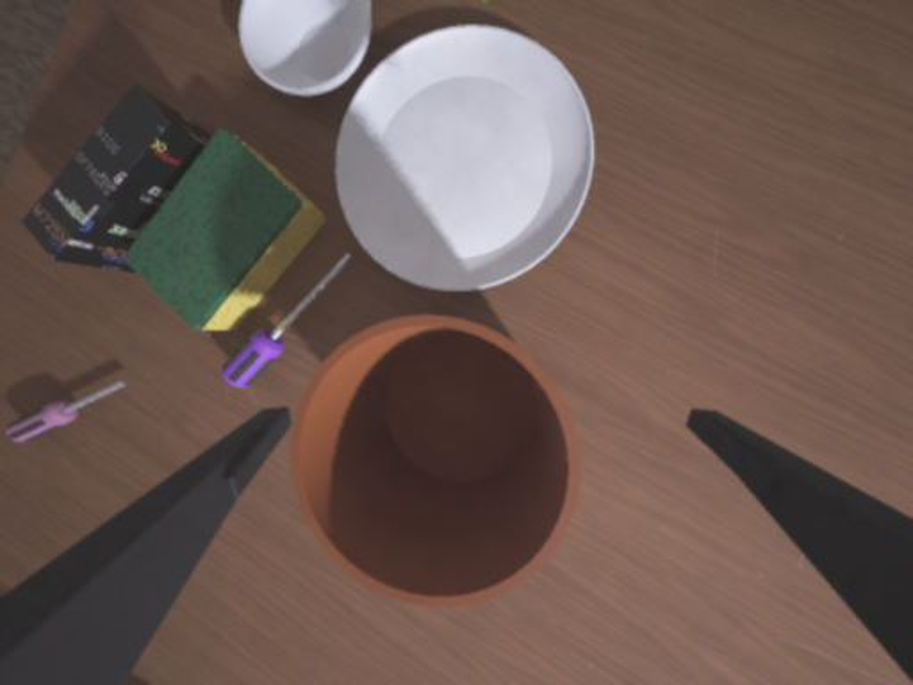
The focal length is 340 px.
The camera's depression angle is 82°.
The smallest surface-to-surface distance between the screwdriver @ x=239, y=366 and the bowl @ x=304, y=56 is 0.094 m.
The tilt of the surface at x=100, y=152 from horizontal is 0°.
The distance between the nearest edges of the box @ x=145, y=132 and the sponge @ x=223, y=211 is 0.009 m.
